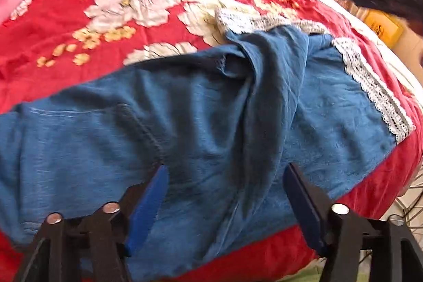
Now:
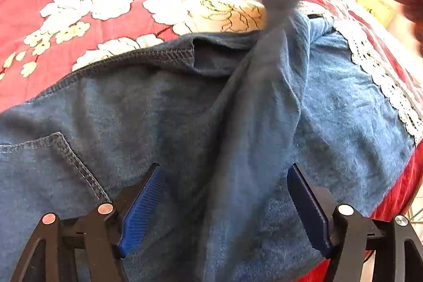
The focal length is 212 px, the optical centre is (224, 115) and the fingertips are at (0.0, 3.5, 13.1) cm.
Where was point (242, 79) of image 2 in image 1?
[255, 80]
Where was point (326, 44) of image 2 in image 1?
[322, 57]
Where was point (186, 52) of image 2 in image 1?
[219, 61]
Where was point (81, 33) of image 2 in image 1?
[128, 35]
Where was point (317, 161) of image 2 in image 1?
[306, 140]
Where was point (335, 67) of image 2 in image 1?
[328, 75]
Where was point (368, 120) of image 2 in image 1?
[351, 116]
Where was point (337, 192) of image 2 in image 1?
[320, 164]
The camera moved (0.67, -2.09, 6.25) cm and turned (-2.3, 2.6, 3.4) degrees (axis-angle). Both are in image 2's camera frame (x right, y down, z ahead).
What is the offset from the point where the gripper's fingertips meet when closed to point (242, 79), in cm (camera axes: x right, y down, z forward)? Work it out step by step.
In image 1: (255, 80)
Lens distortion: too large to triangulate
Depth ~ 13.4 cm
Right of the camera = (x - centre x) * depth / focal length = (242 - 224) * 13.4 / 212 = 1.1 cm
Down from the camera = (y - centre y) * depth / focal length = (79 - 115) * 13.4 / 212 = -2.3 cm
From the fingertips = (right, down, depth) - fingertips = (1.1, -2.3, 13.4) - (0.0, 3.5, 13.1) = (1.1, -5.8, 0.3) cm
Between the fingers? no
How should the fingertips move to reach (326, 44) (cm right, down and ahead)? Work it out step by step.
In image 1: (322, 57)
Lens distortion: noticeable, but triangulation still works here
With the camera's turn undone = (322, 57) rotated by (2.3, -2.6, -3.4) degrees = (308, 44)
Shift in x = 308 - 326 = -18 px
Pixels from centre = 308 - 224 = 84 px
Depth = (focal length * move right - pixels from centre * move ahead) / shift = (212 * 0.67 - 84 * 6.25) / (-18) = (142.04 - 525) / (-18) = -382.96 / (-18) = 21.3 cm
Right of the camera ~ 11.8 cm
Down from the camera ~ -8.1 cm
From the fingertips = (right, down, depth) - fingertips = (11.8, -8.1, 21.3) - (0.0, 3.5, 13.1) = (11.8, -11.6, 8.2) cm
Between the fingers? no
